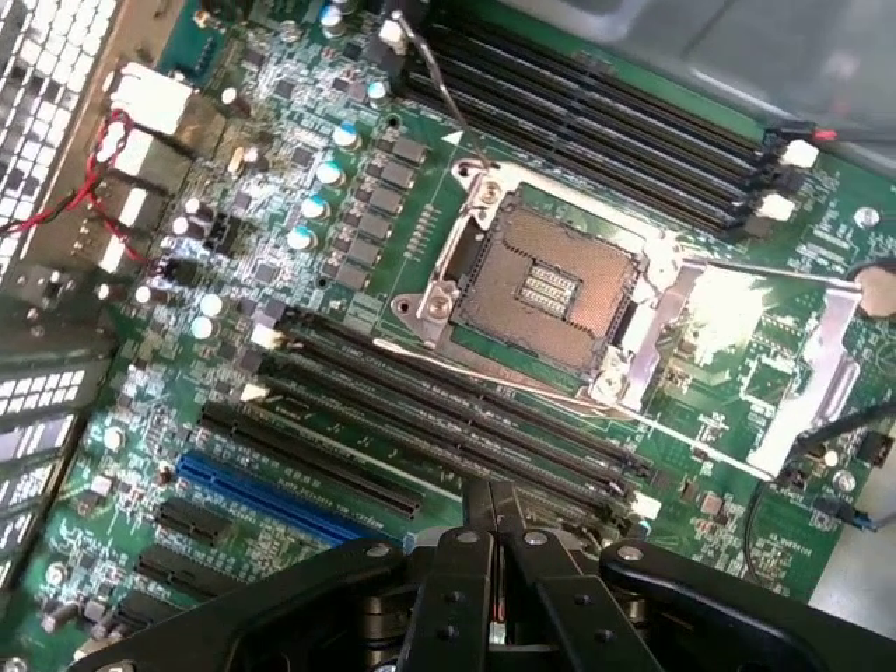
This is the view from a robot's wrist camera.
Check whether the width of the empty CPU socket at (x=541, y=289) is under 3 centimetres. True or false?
False.
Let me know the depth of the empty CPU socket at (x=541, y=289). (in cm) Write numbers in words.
Twenty-one centimetres.
